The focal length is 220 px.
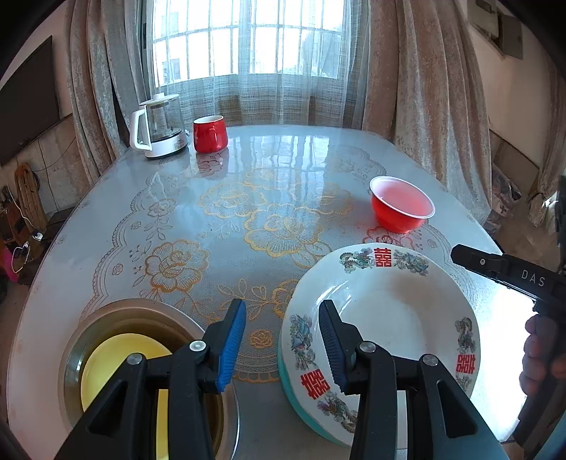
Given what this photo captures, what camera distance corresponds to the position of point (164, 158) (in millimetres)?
496

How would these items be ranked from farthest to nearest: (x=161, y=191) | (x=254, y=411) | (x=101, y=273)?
(x=161, y=191), (x=101, y=273), (x=254, y=411)

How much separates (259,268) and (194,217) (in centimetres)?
14.8

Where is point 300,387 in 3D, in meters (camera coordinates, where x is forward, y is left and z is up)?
(0.127, -0.013, -0.097)

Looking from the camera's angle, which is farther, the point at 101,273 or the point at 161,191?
the point at 161,191

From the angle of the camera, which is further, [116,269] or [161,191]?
[161,191]

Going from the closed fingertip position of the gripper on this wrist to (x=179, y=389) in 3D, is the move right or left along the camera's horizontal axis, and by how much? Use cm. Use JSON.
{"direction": "left", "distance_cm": 3.2}

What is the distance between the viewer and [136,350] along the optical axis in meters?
0.143

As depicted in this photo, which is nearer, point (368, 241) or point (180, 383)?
point (180, 383)

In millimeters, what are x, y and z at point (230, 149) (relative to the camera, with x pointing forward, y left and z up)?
(520, 136, 256)

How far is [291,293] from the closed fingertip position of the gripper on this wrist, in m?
0.109

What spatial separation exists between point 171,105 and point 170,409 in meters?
0.637

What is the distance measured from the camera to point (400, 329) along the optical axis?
18.3 centimetres

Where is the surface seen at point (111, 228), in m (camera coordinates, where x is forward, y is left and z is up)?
(0.301, 0.304, 0.034)

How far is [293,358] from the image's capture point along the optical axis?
0.467ft

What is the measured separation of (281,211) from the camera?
1.117 feet

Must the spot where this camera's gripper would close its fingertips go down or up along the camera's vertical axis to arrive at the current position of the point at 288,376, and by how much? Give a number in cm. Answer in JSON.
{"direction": "down", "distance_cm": 5.5}

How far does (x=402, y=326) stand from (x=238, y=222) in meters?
0.258

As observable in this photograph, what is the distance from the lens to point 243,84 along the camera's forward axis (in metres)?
0.775

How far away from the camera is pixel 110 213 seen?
33.2cm

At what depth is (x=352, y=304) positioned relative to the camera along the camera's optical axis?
0.660 ft

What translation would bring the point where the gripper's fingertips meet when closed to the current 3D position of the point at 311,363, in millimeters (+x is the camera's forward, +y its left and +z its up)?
(14, -22, -52)

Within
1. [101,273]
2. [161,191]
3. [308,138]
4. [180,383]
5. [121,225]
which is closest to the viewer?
[180,383]

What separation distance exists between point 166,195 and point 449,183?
118.2 cm

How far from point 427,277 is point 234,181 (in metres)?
0.362

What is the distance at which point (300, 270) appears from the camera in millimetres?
260

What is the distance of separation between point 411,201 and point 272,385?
1.157 feet
